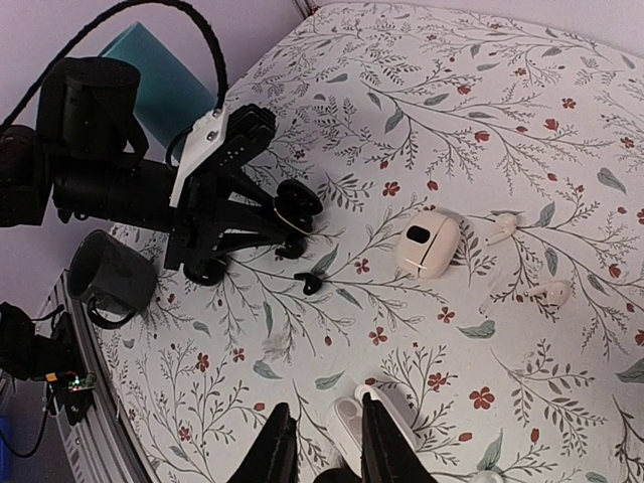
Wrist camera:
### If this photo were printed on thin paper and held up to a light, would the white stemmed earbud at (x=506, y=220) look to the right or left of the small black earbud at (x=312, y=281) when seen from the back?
left

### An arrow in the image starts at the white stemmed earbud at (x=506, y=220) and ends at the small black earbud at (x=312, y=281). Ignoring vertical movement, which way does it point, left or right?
left

